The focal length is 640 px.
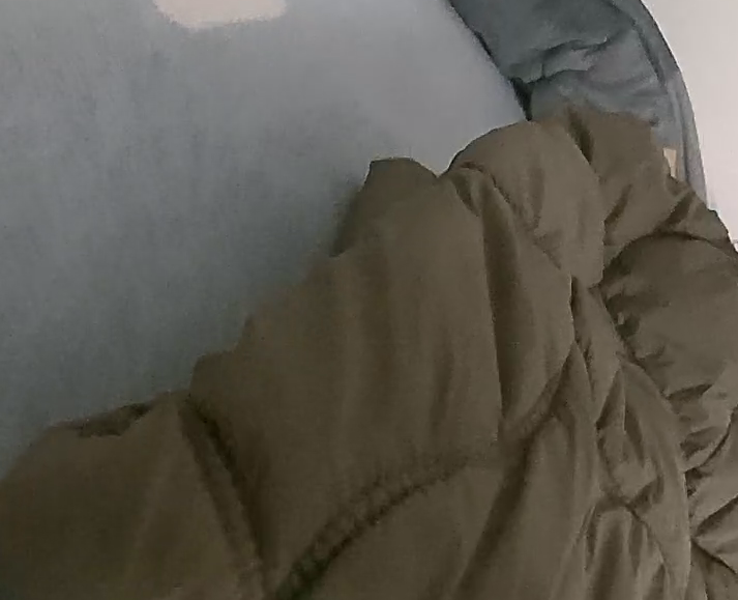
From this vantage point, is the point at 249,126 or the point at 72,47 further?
the point at 249,126

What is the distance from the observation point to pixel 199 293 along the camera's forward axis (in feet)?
0.574

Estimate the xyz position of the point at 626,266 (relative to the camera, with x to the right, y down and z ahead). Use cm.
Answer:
(9.7, -1.7, 22.9)

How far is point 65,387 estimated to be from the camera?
132 mm

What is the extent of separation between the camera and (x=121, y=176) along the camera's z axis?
0.166 m

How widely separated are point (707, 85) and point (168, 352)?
35.89 inches

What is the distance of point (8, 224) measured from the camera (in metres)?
0.133

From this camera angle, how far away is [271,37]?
0.253 m

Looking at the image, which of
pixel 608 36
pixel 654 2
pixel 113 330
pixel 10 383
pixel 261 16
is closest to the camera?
pixel 10 383

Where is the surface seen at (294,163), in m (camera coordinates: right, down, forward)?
(-0.026, -0.052, 0.235)

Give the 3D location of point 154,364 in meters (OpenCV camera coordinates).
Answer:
(-0.054, 0.015, 0.155)

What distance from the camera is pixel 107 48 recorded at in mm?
177

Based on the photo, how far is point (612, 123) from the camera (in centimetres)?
24.5

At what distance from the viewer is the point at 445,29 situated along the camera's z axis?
448 millimetres

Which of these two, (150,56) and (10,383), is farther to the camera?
(150,56)

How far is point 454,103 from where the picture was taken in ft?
1.339

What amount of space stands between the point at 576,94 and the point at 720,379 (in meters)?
0.341

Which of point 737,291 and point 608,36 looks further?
point 608,36

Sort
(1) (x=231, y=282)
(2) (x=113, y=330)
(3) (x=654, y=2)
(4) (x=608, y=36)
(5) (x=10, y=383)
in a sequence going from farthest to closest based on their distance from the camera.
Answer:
(3) (x=654, y=2) → (4) (x=608, y=36) → (1) (x=231, y=282) → (2) (x=113, y=330) → (5) (x=10, y=383)

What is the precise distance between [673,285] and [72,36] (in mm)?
220

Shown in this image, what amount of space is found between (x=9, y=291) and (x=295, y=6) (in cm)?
21.0

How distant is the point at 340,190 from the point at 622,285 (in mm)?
115

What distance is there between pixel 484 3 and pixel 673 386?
1.189ft
